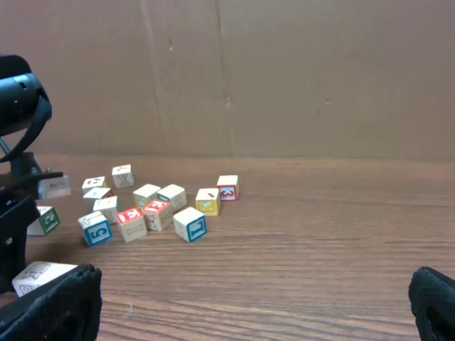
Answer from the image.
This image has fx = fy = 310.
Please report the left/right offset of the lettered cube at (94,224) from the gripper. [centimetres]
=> Left: 22 centimetres.
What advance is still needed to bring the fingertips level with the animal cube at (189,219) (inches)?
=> ~10 inches.
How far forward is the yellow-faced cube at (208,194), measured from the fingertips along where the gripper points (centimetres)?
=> ~32 centimetres.
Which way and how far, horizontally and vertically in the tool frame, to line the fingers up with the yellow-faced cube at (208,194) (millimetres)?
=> Left: 83 millimetres and down: 149 millimetres.
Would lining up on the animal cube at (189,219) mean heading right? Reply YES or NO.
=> NO.
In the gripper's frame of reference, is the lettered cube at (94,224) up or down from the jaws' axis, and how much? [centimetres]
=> Down: 16 centimetres.
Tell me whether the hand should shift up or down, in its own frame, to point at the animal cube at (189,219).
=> Down.
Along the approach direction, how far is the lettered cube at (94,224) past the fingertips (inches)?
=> ~10 inches.
